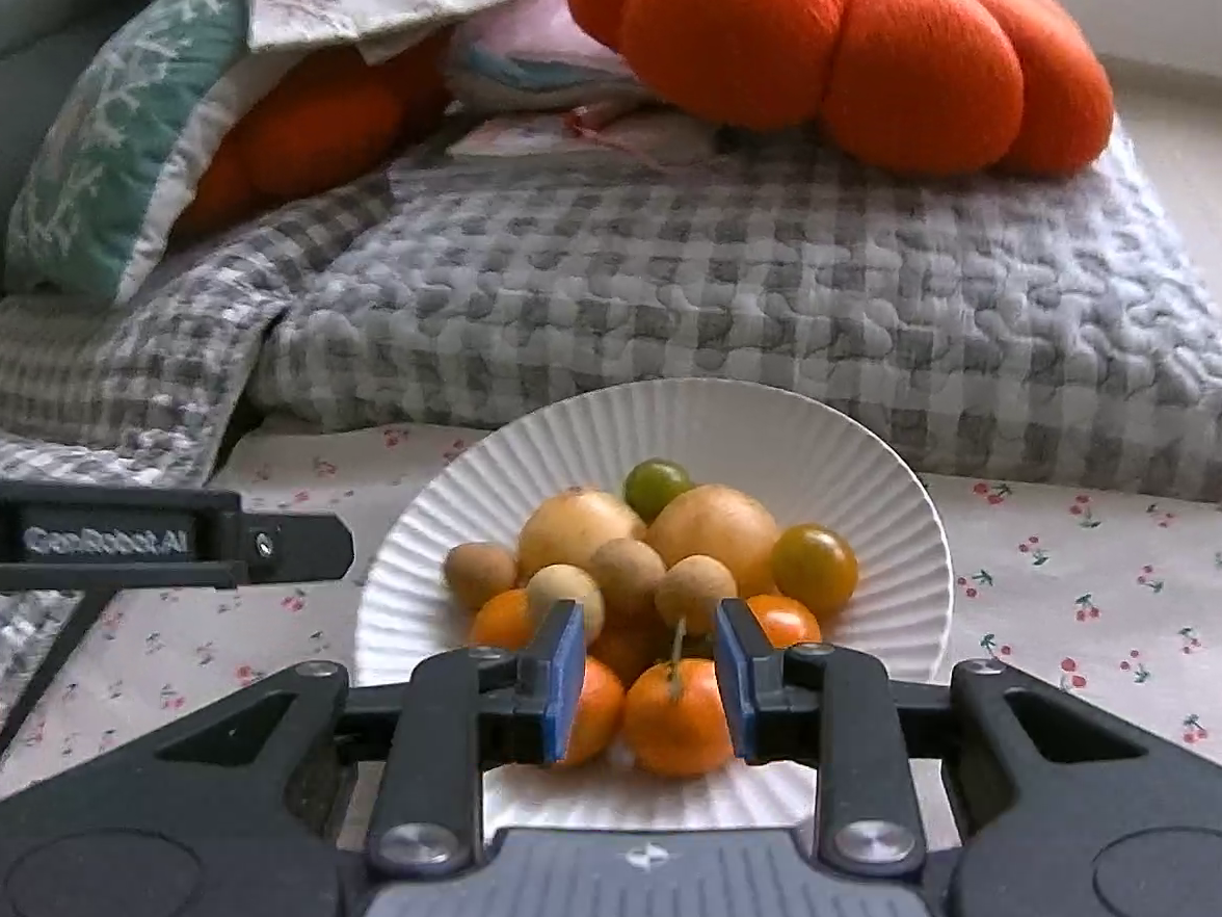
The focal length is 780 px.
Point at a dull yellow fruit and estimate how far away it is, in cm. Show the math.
Pixel: (716, 522)
Edges: (660, 513), (771, 555)
Span in pixels = sqrt((771 - 660)^2 + (555 - 513)^2) = 119 px
Actual span: about 4.2 cm
Depth = focal length * actual span / span in pixels = 780 * 4.2 / 119 = 27.5 cm
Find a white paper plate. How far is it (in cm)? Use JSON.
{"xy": [792, 451], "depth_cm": 30.9}
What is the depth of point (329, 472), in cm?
40.0
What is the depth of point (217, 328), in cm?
41.8
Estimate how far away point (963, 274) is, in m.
0.33
